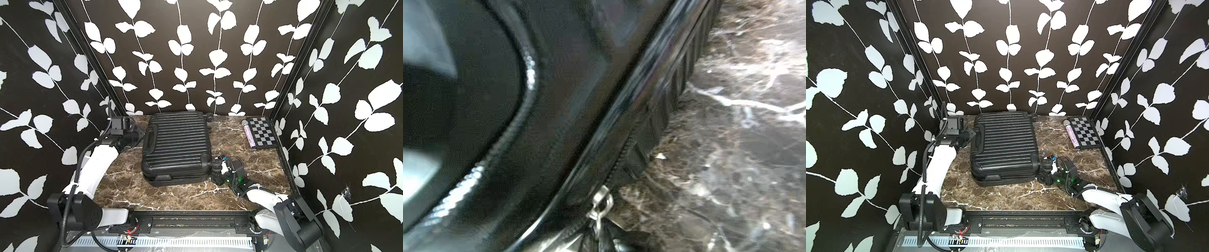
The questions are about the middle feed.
1. Tell me the distance between the camera and pixel (786, 132). In cm, please.
14.5 cm
2. How much distance lies between pixel (679, 240) and pixel (668, 202), point to point? In cm, please.
2.7 cm
3. How far is pixel (668, 202) from where the picture was taken? In cm, please.
15.0 cm
4. When you look at this photo, can you tell me which of the two, pixel (679, 240) or pixel (781, 40), is positioned farther away from the camera that took it?
Pixel (781, 40)
5. Under 30 cm from the camera, pixel (743, 202)?
Yes
